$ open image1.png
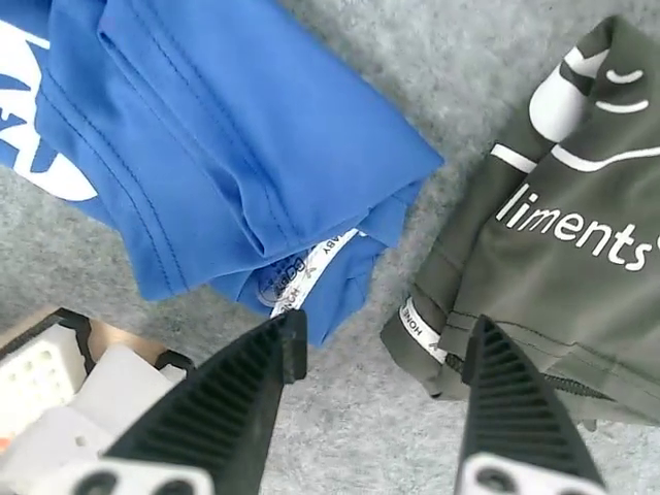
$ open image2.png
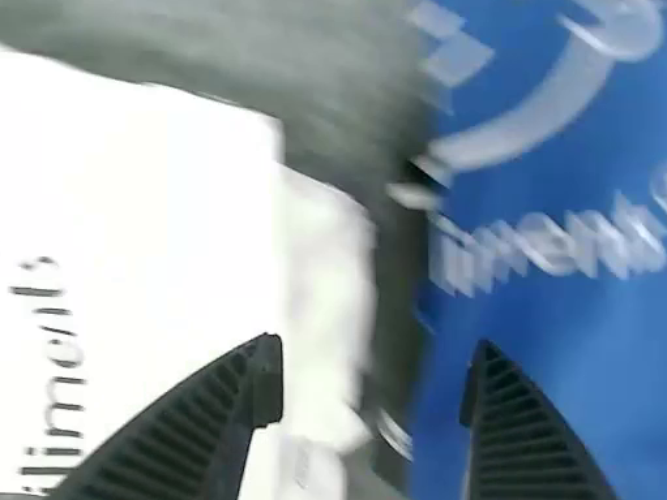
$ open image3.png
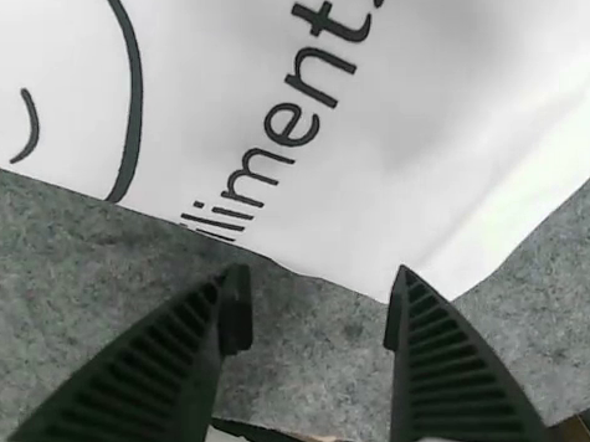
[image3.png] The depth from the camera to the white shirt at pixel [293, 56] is 0.123 meters.
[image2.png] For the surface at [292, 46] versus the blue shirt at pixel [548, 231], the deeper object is the surface at [292, 46].
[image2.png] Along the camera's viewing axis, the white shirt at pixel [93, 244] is 0.195 meters out.
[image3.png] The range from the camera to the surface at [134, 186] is 0.143 meters.
